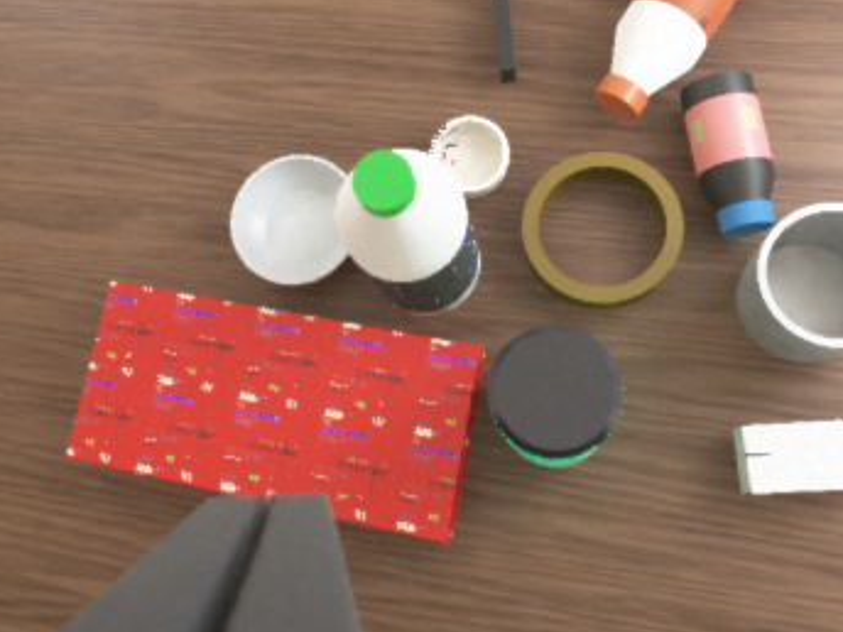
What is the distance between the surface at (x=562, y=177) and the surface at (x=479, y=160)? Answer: 6.1 centimetres
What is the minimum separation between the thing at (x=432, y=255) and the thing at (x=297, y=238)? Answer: 0.8 centimetres
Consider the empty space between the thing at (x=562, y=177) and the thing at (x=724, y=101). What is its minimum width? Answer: 1.5 centimetres
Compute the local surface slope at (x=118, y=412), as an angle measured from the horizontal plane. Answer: 0 deg
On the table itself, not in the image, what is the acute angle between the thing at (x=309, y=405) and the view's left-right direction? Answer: 11 deg
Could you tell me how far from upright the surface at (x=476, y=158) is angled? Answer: 90 deg
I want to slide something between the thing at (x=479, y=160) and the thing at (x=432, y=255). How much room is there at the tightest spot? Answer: 1.3 centimetres
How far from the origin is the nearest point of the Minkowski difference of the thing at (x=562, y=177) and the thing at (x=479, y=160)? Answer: 2.3 centimetres
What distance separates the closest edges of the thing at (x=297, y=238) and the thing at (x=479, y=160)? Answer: 5.0 centimetres
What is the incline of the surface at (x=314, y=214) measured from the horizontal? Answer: 0 deg
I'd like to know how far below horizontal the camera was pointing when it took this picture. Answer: 77 deg
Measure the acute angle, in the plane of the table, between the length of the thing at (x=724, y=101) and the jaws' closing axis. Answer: 85 deg
